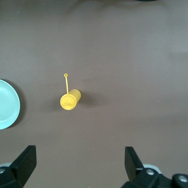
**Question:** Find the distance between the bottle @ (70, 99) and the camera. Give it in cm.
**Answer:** 42.5 centimeters

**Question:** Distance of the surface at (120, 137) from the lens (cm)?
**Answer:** 58.9 centimeters

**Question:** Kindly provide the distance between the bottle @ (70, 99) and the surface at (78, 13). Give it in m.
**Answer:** 0.324 meters

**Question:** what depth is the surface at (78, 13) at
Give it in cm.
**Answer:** 53.8 centimeters

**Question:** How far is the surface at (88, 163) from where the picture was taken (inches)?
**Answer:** 23.9 inches

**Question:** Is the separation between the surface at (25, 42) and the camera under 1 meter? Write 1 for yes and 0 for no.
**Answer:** 1

